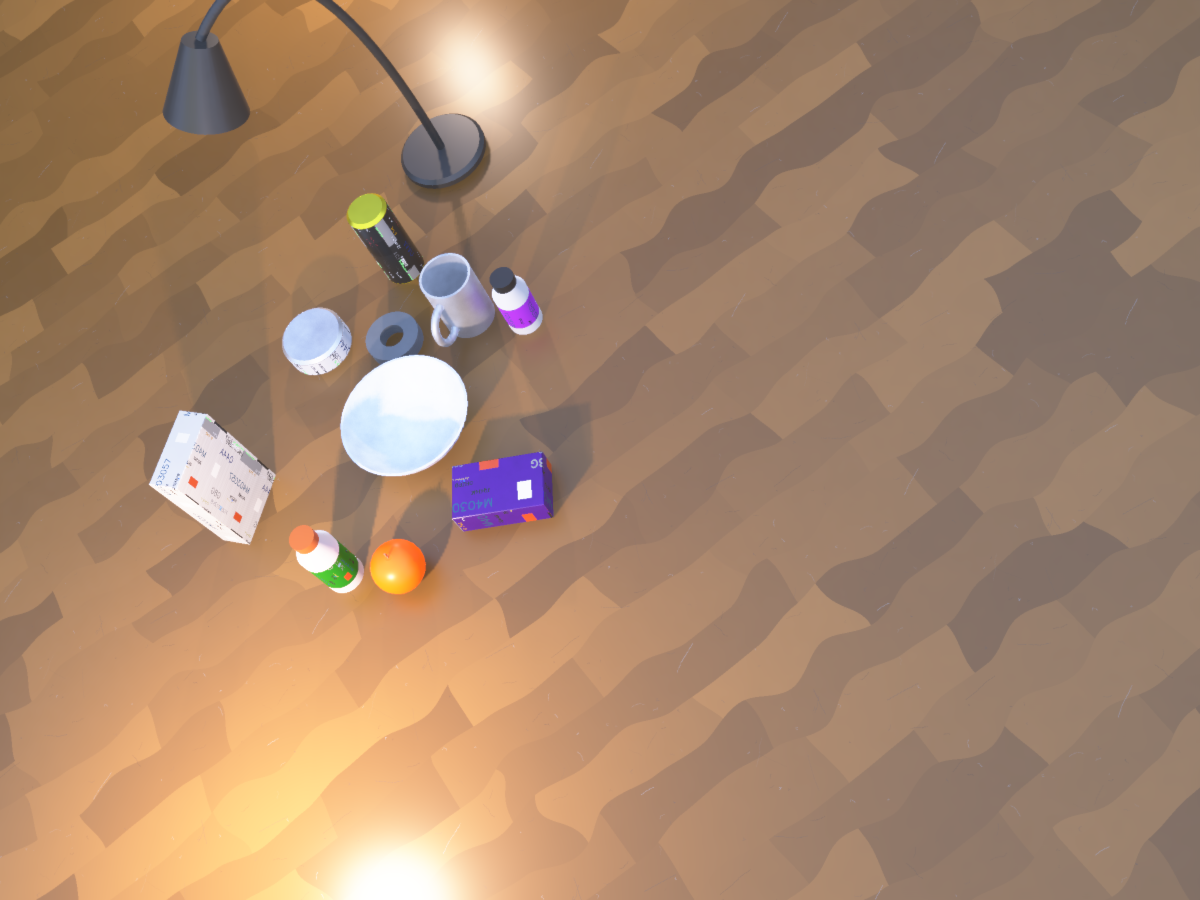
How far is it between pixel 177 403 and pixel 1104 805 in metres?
1.213

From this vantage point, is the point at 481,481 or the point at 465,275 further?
the point at 465,275

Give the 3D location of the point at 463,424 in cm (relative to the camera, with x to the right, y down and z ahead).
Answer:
(-16.1, -3.0, 156.2)

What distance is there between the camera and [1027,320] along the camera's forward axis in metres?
1.487

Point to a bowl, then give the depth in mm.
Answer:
(404, 416), 1642 mm

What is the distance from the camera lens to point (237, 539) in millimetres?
1615

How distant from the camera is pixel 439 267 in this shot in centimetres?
163.7

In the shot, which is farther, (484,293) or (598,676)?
(484,293)

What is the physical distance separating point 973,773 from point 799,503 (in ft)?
1.113

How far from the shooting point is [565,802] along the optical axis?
4.539 feet

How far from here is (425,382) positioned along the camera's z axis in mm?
1638

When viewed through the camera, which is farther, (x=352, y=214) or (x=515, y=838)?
(x=352, y=214)

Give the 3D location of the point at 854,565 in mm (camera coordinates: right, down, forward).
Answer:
(272, 123, 1415)

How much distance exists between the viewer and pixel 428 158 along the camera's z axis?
1.798m

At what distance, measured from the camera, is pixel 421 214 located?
1.782 m

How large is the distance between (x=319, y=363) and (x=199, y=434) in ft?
0.735

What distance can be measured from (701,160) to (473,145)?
0.315 metres

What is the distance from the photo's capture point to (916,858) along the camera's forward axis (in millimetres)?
1272
